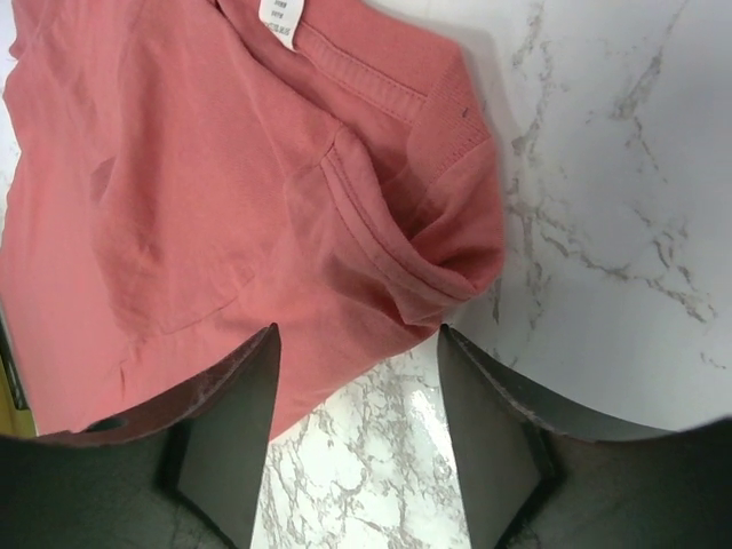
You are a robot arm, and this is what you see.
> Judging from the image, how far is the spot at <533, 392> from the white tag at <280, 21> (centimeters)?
approx. 16.9cm
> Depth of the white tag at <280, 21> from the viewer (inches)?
approx. 7.1in
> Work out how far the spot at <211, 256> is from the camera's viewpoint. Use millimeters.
approx. 245mm
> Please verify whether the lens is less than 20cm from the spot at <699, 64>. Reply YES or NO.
YES
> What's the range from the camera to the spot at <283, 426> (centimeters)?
approx. 21.8cm
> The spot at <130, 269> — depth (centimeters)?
approx. 26.7cm
